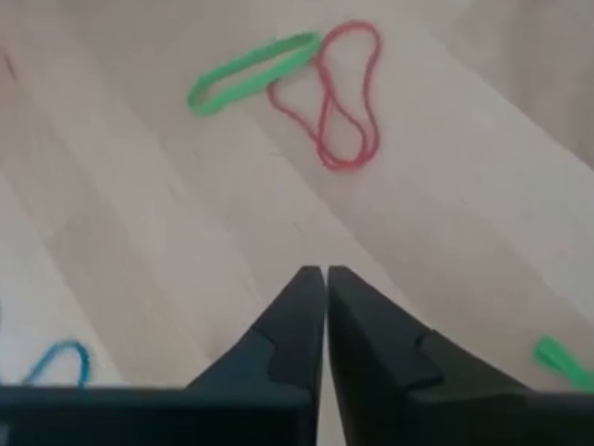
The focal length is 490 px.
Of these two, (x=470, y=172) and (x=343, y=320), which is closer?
(x=343, y=320)

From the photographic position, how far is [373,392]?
0.074 metres

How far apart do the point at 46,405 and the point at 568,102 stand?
0.240 metres

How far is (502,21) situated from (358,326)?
0.688ft

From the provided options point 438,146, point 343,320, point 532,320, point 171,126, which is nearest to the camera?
point 343,320

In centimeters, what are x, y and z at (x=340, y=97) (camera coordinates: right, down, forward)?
(2.2, -6.4, 25.1)

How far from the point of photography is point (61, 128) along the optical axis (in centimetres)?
30.2

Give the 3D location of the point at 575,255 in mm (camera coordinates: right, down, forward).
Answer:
(115, 13, 209)

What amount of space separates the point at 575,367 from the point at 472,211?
0.075 meters

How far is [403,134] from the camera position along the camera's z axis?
23.9 centimetres

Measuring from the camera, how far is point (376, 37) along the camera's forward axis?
0.251 meters

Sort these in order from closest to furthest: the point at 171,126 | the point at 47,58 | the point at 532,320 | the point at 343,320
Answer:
the point at 343,320 → the point at 532,320 → the point at 171,126 → the point at 47,58

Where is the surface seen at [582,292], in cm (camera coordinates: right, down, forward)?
(11.6, 2.8, 20.6)

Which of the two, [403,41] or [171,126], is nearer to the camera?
[403,41]

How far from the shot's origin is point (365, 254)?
0.234 meters

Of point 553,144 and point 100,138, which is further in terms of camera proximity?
point 100,138

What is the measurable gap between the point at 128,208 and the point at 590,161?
0.755 ft

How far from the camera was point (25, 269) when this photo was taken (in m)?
0.291

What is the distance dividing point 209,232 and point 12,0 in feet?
0.775

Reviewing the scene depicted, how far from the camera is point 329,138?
9.80 inches

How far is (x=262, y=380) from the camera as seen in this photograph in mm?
60

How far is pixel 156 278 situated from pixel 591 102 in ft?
0.735

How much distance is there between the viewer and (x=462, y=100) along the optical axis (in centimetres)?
23.3
